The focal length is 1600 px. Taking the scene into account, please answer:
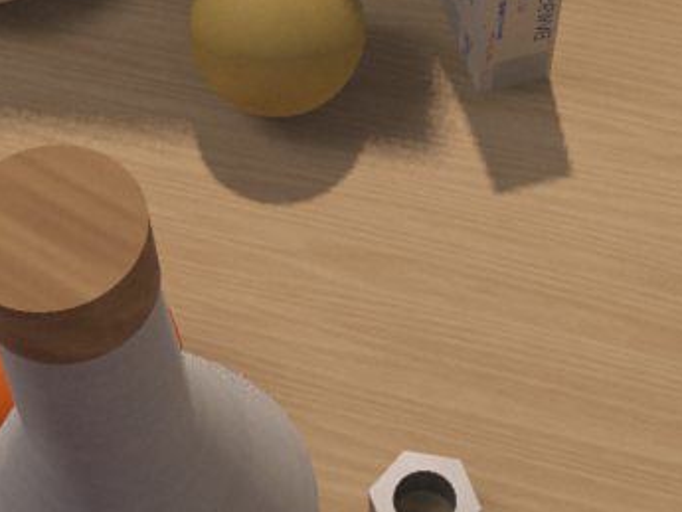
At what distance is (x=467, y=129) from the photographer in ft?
2.02

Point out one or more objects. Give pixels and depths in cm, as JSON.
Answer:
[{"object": "bottle", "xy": [129, 471], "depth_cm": 28.4}, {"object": "ball", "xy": [277, 26], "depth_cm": 56.8}]

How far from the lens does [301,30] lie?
57.0cm

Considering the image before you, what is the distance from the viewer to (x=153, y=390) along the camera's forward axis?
0.27 metres

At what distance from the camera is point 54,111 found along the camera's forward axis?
62.4 centimetres

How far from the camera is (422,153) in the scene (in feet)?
2.01

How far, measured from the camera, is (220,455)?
0.994ft
